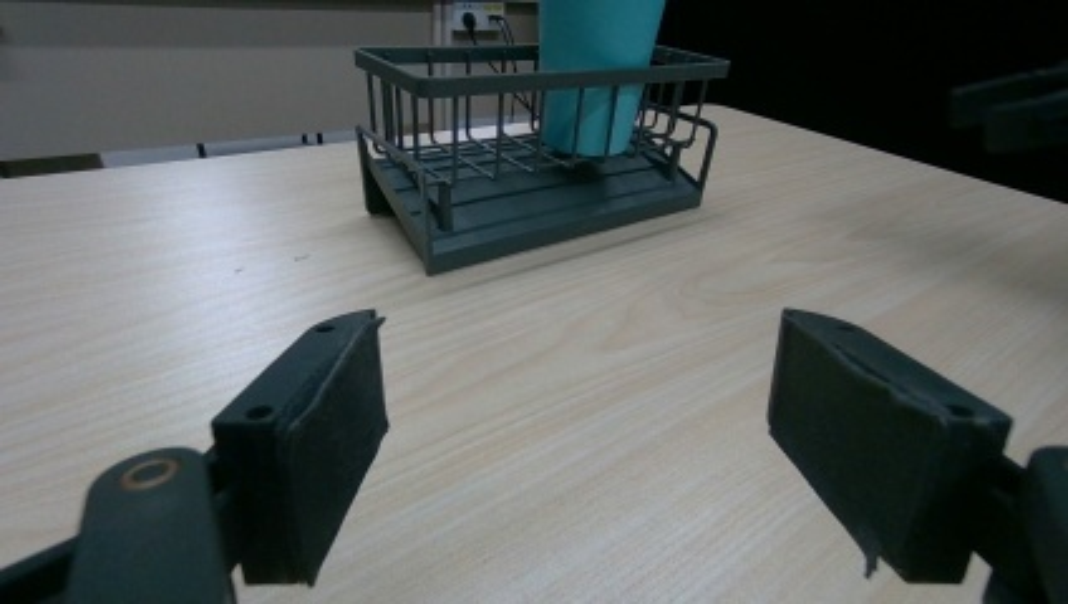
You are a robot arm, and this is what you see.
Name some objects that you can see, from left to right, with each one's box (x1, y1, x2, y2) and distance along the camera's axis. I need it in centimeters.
- black wire dish rack: [355, 45, 728, 274]; 31.5 cm
- teal plastic cup: [539, 0, 665, 156]; 32.8 cm

